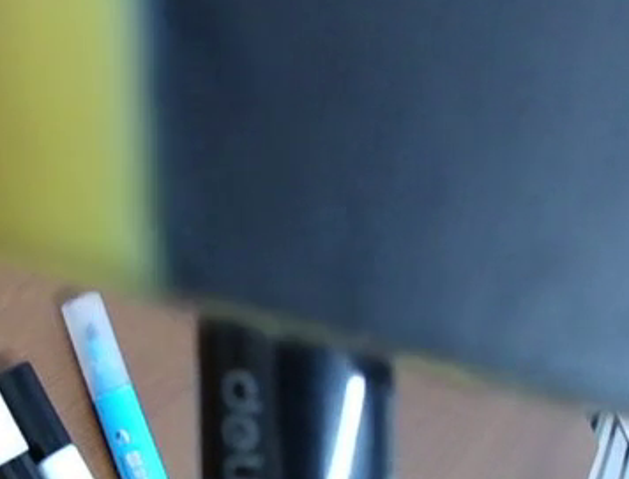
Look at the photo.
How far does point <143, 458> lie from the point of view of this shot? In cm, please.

About 24.0 cm.

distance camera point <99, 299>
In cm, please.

Estimated at 26.1 cm.

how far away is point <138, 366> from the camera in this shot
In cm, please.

The depth is 27.2 cm.

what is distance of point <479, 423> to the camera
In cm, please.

It's 43.2 cm away.

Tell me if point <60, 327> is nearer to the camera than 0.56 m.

Yes.

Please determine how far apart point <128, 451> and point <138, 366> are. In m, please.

I get 0.040 m.

